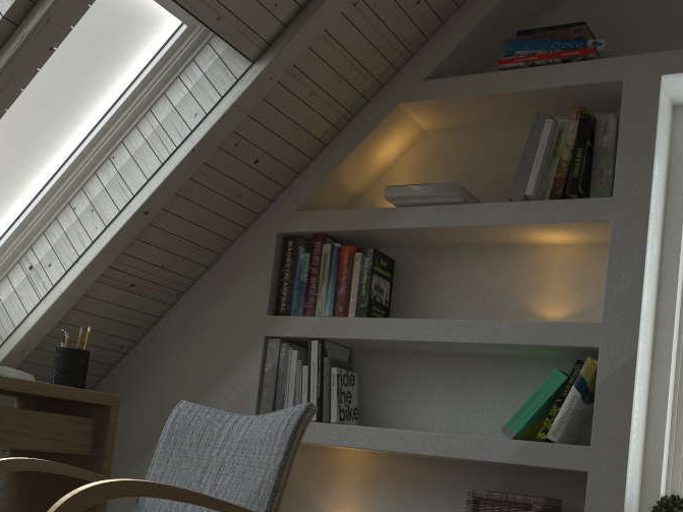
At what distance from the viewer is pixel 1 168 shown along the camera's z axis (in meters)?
2.55

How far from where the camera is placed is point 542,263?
8.69 feet

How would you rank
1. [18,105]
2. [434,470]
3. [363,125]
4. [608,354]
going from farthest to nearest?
[363,125]
[434,470]
[18,105]
[608,354]

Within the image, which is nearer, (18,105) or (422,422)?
(18,105)

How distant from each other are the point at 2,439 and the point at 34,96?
917 mm

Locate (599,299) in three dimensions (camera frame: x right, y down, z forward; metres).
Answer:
(0.73, 0.12, 2.54)

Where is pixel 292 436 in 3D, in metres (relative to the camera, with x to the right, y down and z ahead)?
(-0.08, 0.31, 1.52)

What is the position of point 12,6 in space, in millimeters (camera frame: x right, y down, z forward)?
(-683, -511, 1951)

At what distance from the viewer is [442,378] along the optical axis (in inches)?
106

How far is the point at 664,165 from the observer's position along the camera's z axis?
2494mm

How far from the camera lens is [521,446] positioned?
2329 millimetres

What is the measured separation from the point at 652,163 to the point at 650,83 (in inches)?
8.4

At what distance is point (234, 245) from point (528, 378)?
104 cm

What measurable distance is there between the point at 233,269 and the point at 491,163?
34.4 inches

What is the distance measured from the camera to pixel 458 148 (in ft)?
9.44

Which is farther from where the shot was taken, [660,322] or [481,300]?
[481,300]

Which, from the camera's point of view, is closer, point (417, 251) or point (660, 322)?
point (660, 322)

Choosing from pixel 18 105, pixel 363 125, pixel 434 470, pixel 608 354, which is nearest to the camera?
pixel 608 354

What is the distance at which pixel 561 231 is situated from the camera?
99.2 inches

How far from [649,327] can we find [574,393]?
0.28 metres

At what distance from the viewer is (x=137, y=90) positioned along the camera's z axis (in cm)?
256

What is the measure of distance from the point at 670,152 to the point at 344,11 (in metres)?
0.97

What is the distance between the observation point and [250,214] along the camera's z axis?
9.50ft
